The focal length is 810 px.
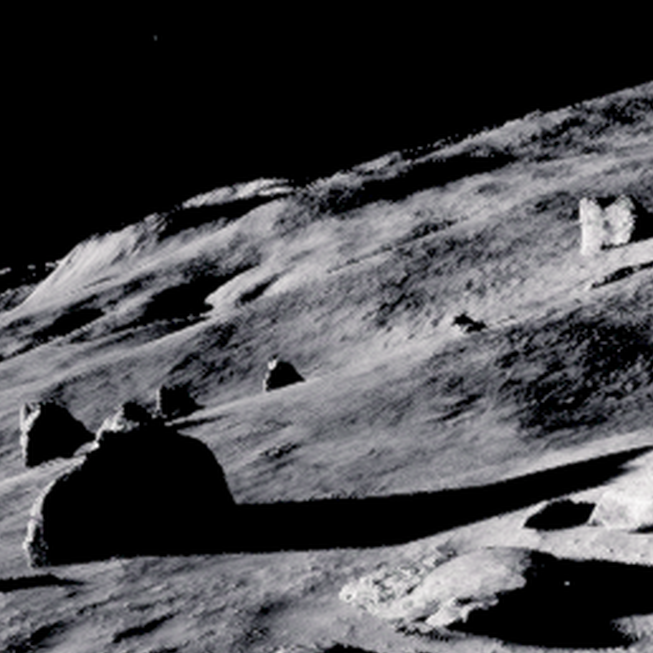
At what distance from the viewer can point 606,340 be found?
25.4m

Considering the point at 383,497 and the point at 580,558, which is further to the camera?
the point at 383,497

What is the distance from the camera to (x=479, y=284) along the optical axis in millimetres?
75709

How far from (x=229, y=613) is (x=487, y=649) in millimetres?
2598

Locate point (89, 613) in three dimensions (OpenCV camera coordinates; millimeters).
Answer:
(-2444, 2906, 8147)

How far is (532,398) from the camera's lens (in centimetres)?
1981

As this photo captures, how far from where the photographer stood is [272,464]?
58.7 ft

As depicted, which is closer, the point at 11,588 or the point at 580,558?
the point at 580,558

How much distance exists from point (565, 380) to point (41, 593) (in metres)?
15.2

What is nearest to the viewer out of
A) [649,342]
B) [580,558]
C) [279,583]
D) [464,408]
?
[580,558]

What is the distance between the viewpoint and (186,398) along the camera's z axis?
35.1 m

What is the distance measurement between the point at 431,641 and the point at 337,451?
11.5 metres

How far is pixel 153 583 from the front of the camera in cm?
919

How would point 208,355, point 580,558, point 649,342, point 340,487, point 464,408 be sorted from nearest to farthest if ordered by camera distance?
1. point 580,558
2. point 340,487
3. point 464,408
4. point 649,342
5. point 208,355

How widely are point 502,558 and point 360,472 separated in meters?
8.53

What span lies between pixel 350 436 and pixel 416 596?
12.5 meters

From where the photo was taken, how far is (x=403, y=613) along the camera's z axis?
6.88 metres

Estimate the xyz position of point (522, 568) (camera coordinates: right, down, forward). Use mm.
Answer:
(1387, 1793, 6585)

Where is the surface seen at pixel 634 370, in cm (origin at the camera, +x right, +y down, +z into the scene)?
(707, 99, 2104)

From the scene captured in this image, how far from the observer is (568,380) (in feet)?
70.0

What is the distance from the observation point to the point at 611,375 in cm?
2085

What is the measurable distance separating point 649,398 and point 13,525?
1326 cm

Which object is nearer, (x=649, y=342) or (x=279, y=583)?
(x=279, y=583)
